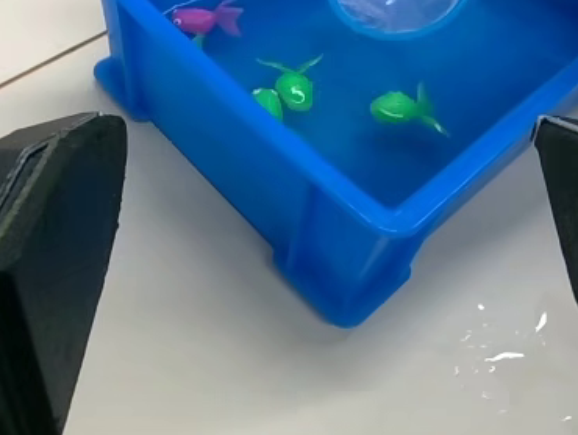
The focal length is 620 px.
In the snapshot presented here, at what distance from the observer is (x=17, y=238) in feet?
0.202

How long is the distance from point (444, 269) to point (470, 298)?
17mm

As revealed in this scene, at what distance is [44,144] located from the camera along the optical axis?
7.3cm

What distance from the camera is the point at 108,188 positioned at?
9.1 cm

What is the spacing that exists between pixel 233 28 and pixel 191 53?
11.2 centimetres

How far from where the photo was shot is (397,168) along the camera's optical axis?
293 mm

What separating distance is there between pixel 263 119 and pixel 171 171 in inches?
3.65

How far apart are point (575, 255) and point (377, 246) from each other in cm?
12.0

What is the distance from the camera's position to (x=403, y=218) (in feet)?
0.646

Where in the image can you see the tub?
(267, 183)

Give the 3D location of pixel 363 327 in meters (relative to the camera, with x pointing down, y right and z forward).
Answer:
(0.046, 0.031, 0.262)

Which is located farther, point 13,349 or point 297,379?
point 297,379

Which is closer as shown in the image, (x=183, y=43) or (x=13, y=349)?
(x=13, y=349)

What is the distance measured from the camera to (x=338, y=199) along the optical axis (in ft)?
0.642

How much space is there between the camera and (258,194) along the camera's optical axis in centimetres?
24.7

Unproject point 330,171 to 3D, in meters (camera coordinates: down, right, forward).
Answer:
(-0.016, 0.014, 0.201)

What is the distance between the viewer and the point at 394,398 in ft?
0.820

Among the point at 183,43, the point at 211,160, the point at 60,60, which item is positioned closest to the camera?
the point at 183,43
